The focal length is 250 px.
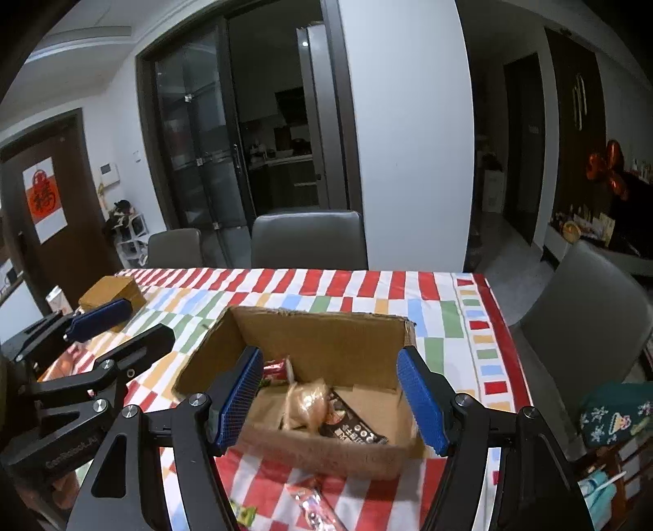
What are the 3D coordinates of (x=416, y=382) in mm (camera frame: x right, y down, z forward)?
(36, 42, 94)

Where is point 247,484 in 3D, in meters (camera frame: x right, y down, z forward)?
(-0.108, 0.265, 0.237)

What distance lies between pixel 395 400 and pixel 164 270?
89.5cm

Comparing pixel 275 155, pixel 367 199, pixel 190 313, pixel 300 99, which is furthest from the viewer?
pixel 275 155

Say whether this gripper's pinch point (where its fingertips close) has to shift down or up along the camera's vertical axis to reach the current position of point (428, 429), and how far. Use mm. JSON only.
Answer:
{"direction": "down", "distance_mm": 18}

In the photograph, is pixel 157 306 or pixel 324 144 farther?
pixel 324 144

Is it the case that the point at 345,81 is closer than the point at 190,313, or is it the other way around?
the point at 190,313

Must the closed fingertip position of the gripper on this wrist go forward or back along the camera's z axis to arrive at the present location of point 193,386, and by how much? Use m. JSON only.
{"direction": "forward", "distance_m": 0.103}

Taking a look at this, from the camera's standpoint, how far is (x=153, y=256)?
0.864m

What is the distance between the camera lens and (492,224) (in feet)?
8.350

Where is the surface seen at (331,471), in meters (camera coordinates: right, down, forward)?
(0.002, 0.214, 0.226)

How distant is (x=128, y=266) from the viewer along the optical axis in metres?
1.801

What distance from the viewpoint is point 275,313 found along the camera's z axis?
298 mm

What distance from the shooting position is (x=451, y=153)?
101.9 centimetres

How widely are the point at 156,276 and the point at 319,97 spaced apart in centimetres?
126.3

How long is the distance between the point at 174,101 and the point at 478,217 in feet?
11.227

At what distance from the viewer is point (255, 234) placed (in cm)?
79.4

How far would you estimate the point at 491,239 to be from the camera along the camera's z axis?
88.16 inches

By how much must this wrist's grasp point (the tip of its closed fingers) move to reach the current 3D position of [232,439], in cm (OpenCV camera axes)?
(-3.6, 2.0, -5.7)

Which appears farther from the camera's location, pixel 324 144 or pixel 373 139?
pixel 324 144

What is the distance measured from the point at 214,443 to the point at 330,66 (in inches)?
59.52

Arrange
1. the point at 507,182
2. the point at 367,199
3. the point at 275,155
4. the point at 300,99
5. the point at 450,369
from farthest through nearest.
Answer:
1. the point at 275,155
2. the point at 300,99
3. the point at 507,182
4. the point at 367,199
5. the point at 450,369

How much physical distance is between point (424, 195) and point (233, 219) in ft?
4.266

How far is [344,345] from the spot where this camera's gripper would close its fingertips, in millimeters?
179

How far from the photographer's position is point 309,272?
2.146 ft

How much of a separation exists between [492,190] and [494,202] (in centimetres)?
17.0

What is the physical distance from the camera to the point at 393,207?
4.134ft
